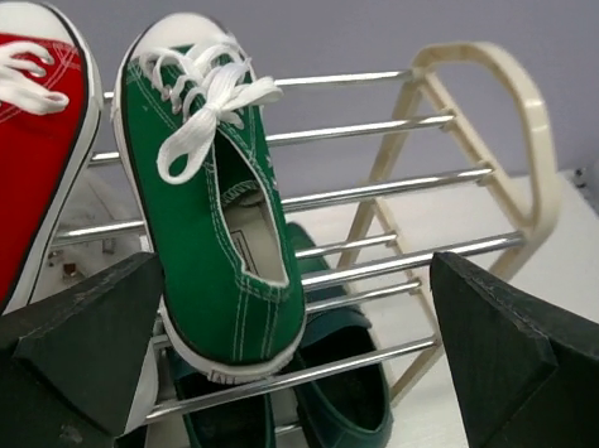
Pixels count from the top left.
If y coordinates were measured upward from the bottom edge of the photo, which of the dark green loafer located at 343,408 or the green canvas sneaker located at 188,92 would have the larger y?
The green canvas sneaker
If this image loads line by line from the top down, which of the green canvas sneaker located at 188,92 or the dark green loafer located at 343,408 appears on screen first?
The green canvas sneaker
